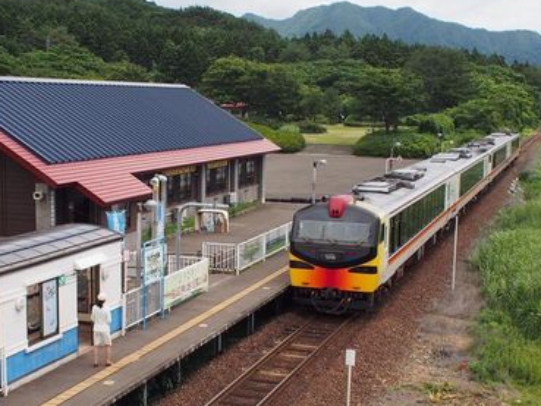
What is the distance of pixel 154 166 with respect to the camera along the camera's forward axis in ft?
88.3

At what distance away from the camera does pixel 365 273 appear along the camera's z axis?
1957 cm

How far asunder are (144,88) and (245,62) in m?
43.5

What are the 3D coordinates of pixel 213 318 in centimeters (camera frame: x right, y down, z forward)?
(-122, 248, 1771)

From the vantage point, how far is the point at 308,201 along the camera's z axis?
40638 mm

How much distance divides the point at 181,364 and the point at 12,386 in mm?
4320

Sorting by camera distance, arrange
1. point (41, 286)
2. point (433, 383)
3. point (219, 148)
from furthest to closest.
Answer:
point (219, 148)
point (433, 383)
point (41, 286)

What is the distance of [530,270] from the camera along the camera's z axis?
70.0 ft

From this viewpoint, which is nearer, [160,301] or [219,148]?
[160,301]

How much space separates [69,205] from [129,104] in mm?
8848

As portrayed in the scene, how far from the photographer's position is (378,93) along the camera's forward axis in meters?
70.2

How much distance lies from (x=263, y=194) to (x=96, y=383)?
26009 mm

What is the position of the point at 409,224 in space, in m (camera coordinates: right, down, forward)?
(3.90, 0.63, 23.86)

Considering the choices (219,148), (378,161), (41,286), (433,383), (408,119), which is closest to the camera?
(41,286)

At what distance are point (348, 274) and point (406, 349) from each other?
2.47m

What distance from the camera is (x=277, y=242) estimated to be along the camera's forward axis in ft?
84.4

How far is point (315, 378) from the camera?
52.0ft

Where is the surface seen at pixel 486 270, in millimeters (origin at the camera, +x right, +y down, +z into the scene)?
(6088, 1926, 24200)

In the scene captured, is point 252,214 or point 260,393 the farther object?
point 252,214

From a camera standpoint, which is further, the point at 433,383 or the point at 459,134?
the point at 459,134

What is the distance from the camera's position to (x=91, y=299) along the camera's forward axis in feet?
52.2

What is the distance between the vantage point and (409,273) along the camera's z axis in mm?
26230

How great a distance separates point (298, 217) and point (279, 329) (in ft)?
8.89
